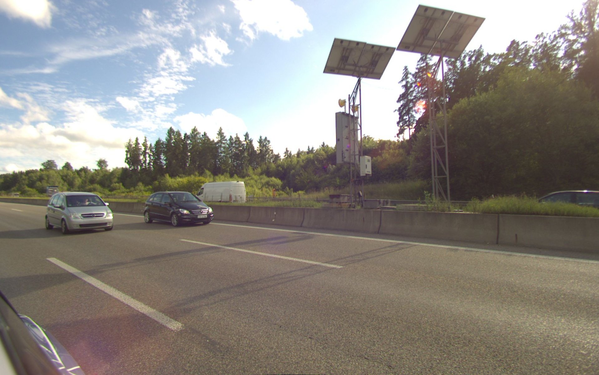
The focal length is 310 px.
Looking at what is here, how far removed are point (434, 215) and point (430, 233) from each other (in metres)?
0.55

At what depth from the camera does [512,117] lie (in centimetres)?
2465

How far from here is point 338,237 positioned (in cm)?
1035

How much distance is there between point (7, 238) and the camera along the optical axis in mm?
11091

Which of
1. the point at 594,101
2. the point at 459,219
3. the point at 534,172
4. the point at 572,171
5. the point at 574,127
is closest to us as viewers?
the point at 459,219

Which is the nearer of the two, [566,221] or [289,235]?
[566,221]

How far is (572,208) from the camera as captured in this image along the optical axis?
7.87 m

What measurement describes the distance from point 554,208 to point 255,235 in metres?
8.64

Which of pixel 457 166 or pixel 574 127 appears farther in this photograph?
pixel 457 166

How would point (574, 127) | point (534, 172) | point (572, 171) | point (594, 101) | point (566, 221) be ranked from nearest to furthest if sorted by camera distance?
point (566, 221)
point (594, 101)
point (574, 127)
point (572, 171)
point (534, 172)

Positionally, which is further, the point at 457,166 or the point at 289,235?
the point at 457,166

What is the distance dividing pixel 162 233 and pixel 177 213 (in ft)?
10.3

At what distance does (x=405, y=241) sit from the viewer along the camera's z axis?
9.21m

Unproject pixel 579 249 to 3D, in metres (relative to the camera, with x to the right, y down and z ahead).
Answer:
(6.75, 1.45, 7.37)

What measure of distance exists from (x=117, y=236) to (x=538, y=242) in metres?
13.1

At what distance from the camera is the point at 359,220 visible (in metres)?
11.4

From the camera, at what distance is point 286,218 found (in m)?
13.8

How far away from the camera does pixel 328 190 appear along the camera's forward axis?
4922 centimetres

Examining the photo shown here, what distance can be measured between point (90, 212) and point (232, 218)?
625 cm

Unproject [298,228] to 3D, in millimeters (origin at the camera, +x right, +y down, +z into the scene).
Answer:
(130, 1678, 12876)

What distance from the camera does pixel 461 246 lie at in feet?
26.5

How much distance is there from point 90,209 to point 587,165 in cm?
3531

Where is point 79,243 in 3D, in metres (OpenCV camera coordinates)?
(-6.79, 1.74, 9.81)
